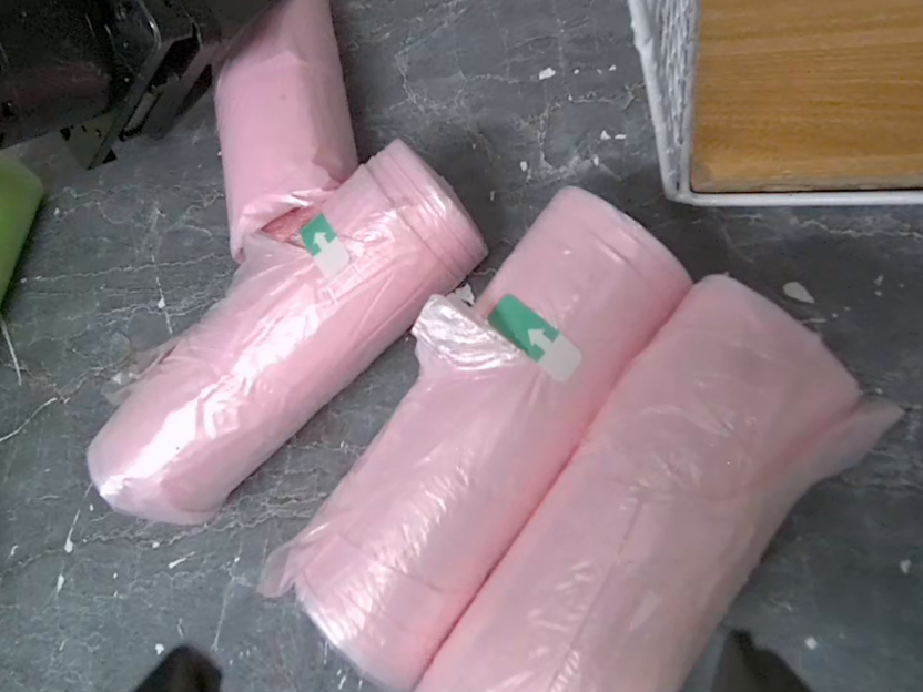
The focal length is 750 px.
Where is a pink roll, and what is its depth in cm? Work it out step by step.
Pixel: (412, 532)
Edges: (324, 633), (617, 210)
Apparent size = sqrt((617 - 324)^2 + (633 - 210)^2) = 515 px
True size ≈ 13.0 cm
Depth = focal length * true size / apparent size = 750 * 13.0 / 515 = 18.9 cm
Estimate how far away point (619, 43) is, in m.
0.283
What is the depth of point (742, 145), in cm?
23.9
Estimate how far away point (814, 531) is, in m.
0.202
